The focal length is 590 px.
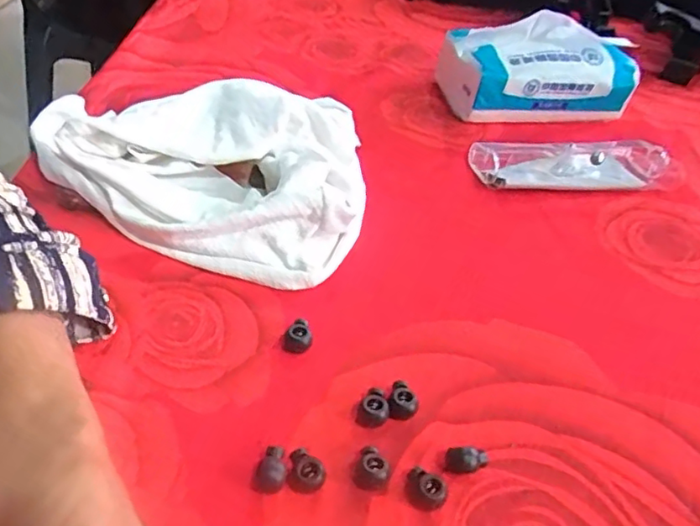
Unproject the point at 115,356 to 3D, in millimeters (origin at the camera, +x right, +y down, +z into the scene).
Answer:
(-122, 49, 299)

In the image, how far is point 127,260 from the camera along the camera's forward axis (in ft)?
1.168

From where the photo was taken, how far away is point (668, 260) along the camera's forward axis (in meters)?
0.409

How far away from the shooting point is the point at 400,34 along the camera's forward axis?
656 millimetres

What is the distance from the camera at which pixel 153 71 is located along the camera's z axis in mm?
532

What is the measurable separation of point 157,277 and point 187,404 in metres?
0.092

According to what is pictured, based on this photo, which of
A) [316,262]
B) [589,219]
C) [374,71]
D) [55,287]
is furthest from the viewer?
[374,71]

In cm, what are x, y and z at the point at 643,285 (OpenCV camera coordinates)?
(19.0, 1.5, 38.9)

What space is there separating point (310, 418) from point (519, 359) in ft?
0.408

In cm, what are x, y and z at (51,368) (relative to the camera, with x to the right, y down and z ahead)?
(-12.1, 4.3, 23.3)

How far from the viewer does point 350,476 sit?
272 mm

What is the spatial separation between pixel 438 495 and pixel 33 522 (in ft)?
0.536

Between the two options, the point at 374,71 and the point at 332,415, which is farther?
the point at 374,71

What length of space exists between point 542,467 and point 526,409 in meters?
0.033

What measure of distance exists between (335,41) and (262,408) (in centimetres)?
46.4

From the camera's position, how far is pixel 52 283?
0.263 meters

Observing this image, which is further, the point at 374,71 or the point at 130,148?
the point at 374,71

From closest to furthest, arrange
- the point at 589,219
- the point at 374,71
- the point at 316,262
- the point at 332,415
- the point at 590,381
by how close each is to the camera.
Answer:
the point at 332,415
the point at 590,381
the point at 316,262
the point at 589,219
the point at 374,71

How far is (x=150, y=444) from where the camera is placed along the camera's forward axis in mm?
270

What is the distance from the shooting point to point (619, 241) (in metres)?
0.422

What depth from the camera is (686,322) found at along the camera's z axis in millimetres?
368

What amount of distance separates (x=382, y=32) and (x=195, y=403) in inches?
19.99

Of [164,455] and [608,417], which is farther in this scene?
[608,417]
